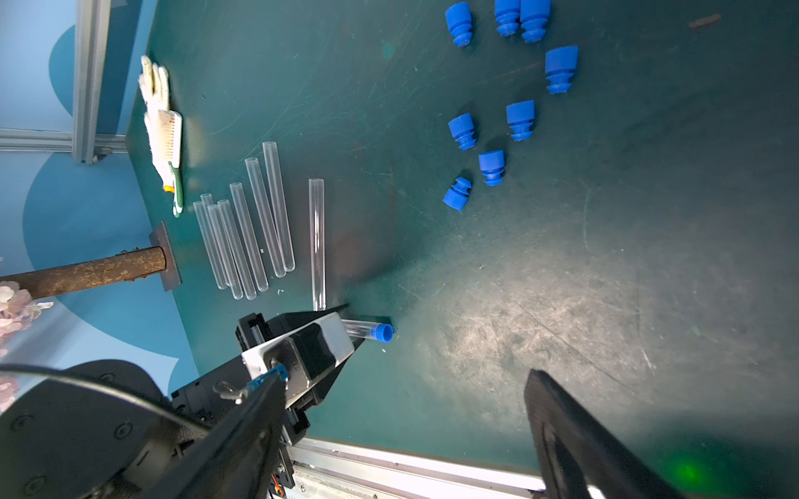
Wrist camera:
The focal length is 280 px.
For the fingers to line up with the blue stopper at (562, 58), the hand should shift 8.7 cm to the right.
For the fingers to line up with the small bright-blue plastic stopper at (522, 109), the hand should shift 7.2 cm to the right.
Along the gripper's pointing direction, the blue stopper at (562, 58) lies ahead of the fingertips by 11.4 cm.
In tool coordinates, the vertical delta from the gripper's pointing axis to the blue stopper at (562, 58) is 9.9 cm up.
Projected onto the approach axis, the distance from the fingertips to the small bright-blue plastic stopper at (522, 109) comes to 11.9 cm.
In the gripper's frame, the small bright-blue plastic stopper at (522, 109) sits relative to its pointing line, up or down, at 7.4 cm up.
